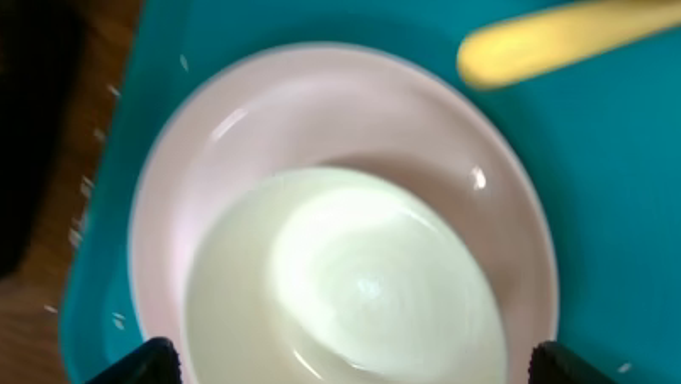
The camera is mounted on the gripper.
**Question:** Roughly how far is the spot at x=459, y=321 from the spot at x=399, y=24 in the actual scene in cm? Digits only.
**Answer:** 12.3

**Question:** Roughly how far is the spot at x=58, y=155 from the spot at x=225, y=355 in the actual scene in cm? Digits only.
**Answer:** 15.3

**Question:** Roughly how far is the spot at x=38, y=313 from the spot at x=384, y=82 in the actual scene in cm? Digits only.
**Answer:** 24.6

